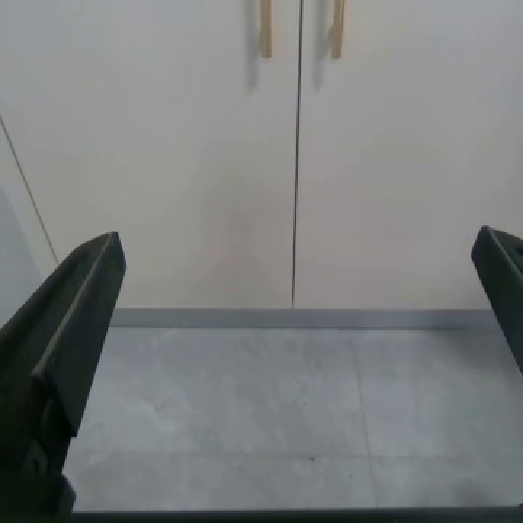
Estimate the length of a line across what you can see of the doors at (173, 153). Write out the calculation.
True span ~ 40.4 cm
Edge pixels: (16, 153), (295, 153)
Span in pixels = 295 - 16 = 279 px
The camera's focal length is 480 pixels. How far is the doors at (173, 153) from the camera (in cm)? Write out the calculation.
Depth = focal length * true span / span in pixels = 480 * 40.4 / 279 = 69.5 cm
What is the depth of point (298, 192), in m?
0.718
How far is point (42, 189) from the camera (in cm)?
72.7
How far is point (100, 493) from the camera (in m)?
0.783
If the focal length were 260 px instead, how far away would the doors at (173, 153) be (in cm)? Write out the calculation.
Depth = focal length * true span / span in pixels = 260 * 40.4 / 279 = 37.6 cm
